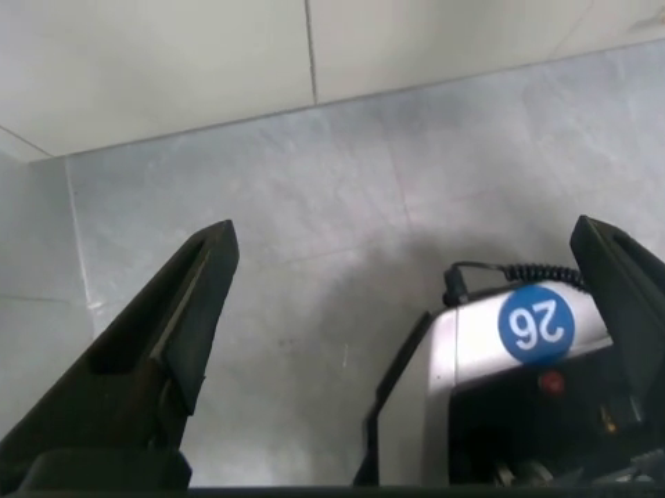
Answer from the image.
[request] Pick the nearer of the point at (466,94) and the point at (521,21).
[reply] the point at (521,21)
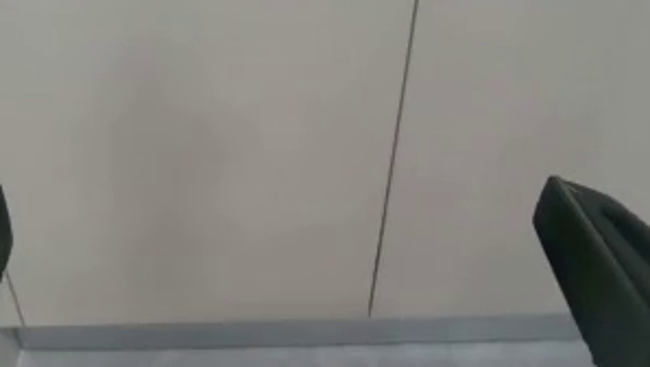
[request] Pick the nearer of the point at (171,341) and the point at (354,44).
[reply] the point at (354,44)
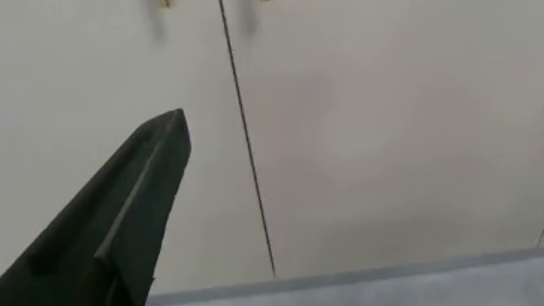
[request] Pick the nearer of the point at (528,288) and the double cabinet doors at pixel (239,48).
[reply] the double cabinet doors at pixel (239,48)
